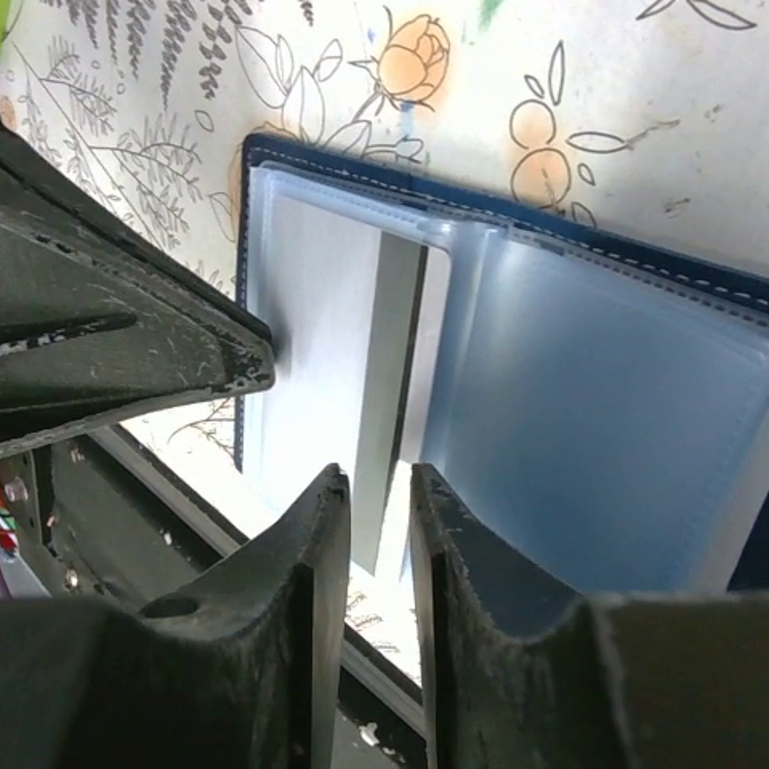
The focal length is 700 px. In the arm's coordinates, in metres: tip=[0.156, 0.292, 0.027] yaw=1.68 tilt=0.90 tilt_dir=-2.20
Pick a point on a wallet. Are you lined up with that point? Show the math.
Wallet: at (675, 415)
Where the gripper would land if lowered vertically: (443, 448)
Error right in the image ≈ 0.061 m
Error up in the image ≈ 0.030 m
Image right, in the arm's axes = (cos(yaw), sin(yaw)) = (cos(1.68), sin(1.68)) = (-0.109, 0.994)
Image up, in the arm's axes = (-sin(yaw), cos(yaw)) = (-0.994, -0.109)
Move = error right × image right + error up × image up = 0.061 × (-0.109, 0.994) + 0.030 × (-0.994, -0.109) = (-0.036, 0.057) m
New position = tip + move = (0.156, 0.292) + (-0.036, 0.057) = (0.120, 0.349) m
Distance to move = √((-0.036)² + 0.057²) = 0.067 m
Lined up (within 0.02 m)? 0.067 ≥ 0.02, so no
